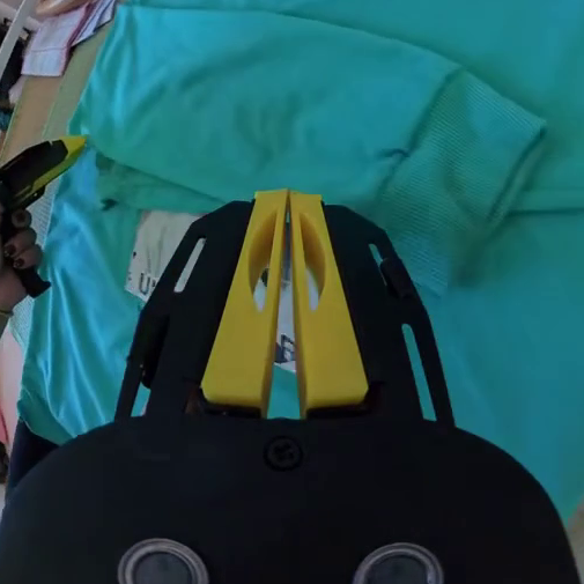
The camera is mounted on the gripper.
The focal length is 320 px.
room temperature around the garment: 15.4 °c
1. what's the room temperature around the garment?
15.4 °c
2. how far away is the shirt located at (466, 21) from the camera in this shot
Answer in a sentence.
I'd estimate 7.1 inches.
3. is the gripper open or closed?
closed, or very nearly
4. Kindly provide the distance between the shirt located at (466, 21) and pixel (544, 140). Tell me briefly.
Around 4.8 inches, point to point.
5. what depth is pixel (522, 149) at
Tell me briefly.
7.1 inches or so.
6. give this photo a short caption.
a yellow-tipped gripper hovering over a teal garment.
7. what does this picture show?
a black gripper with yellow fingers is held over a teal long-sleeved garment with a printed patch, while a hand holds a similar black and yellow tool off to the left.
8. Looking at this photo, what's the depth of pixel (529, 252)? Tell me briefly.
7.7 inches.
